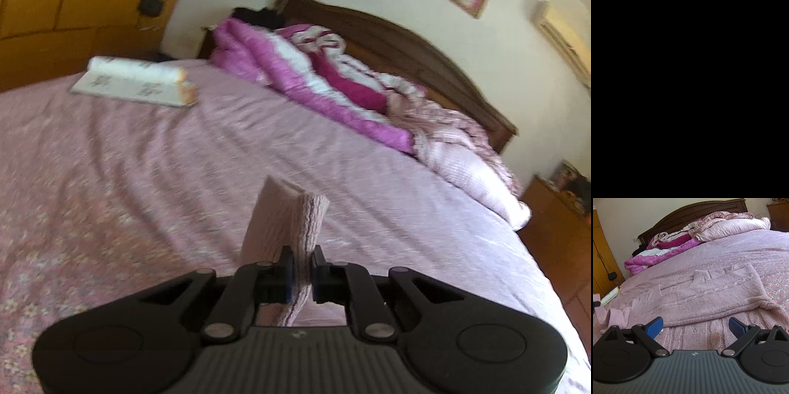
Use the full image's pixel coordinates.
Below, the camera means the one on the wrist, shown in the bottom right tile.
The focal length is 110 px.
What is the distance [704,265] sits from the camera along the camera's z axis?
45.2cm

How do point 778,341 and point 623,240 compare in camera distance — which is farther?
point 623,240

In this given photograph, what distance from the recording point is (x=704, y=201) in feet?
4.87

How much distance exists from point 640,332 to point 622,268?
2.92m

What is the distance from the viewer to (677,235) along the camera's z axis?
1.49 meters

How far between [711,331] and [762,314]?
0.09 metres

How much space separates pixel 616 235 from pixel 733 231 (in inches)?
97.23

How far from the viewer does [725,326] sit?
176mm

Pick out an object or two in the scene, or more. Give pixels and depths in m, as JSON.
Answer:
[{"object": "pale pink sweater", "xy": [711, 294], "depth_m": 0.247}]

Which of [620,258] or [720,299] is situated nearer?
[720,299]

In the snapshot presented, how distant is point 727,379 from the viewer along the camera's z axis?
0.04m

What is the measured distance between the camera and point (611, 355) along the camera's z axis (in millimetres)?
45

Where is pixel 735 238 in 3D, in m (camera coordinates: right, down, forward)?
(0.358, -0.467, 0.800)

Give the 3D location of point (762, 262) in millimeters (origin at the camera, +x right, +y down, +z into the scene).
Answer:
(232, -107, 306)

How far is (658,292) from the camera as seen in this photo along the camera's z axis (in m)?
0.39

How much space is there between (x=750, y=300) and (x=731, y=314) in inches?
1.68

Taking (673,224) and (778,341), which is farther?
(673,224)

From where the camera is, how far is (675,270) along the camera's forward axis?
585 millimetres
